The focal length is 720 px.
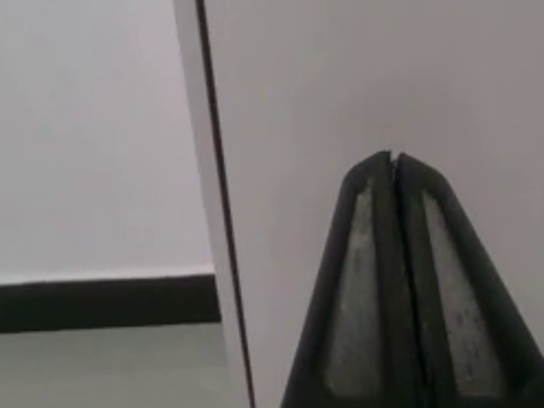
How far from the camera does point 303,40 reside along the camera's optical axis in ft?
0.93

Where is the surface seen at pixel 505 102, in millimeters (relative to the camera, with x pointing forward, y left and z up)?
(304, -101, 44)

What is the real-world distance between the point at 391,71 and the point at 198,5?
0.267 feet

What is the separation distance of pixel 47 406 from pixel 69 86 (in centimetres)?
30.6

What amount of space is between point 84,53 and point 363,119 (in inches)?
13.26

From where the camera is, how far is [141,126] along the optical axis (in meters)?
0.62

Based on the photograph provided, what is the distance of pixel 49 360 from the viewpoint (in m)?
0.73

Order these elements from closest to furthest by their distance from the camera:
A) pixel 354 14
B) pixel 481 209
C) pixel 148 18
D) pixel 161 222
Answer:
pixel 354 14 → pixel 481 209 → pixel 148 18 → pixel 161 222

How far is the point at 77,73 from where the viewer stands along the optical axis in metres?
0.59

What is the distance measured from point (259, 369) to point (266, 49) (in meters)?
0.20

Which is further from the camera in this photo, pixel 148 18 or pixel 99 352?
pixel 99 352

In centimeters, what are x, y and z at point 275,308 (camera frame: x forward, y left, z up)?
(38.0, -0.2, -5.4)

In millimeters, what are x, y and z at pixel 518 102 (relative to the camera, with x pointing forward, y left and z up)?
(304, -107, 44)

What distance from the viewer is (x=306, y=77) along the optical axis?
0.970 feet

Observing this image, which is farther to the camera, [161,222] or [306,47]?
[161,222]

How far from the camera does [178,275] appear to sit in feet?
2.36

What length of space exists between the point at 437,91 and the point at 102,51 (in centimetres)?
35.0

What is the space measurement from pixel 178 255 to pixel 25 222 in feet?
0.47

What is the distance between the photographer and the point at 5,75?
1.944 feet

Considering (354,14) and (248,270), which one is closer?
(354,14)

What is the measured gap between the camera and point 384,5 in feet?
0.91

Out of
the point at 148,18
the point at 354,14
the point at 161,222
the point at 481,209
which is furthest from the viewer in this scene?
the point at 161,222

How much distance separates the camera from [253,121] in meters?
0.31
